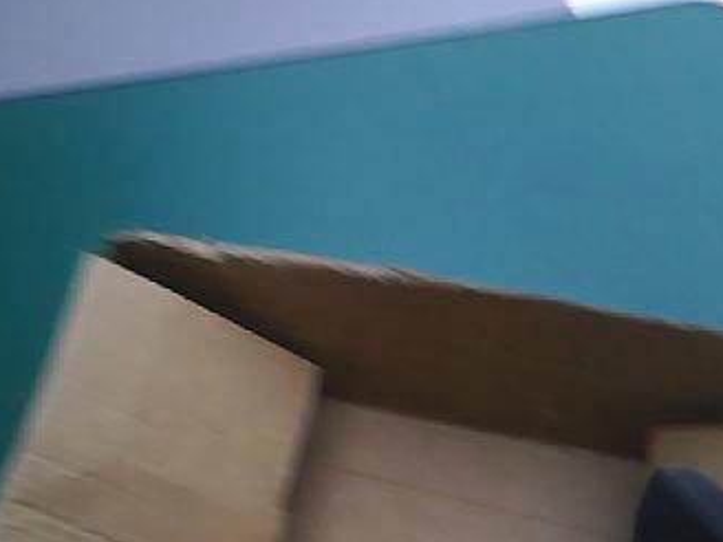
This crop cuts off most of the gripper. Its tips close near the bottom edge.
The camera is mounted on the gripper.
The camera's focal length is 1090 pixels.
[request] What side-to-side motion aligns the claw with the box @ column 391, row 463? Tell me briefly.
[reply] Estimate: 4.7 cm right.
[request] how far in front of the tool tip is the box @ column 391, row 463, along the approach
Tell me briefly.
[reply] About 28.8 cm.
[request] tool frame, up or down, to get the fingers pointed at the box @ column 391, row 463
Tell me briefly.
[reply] Go down.
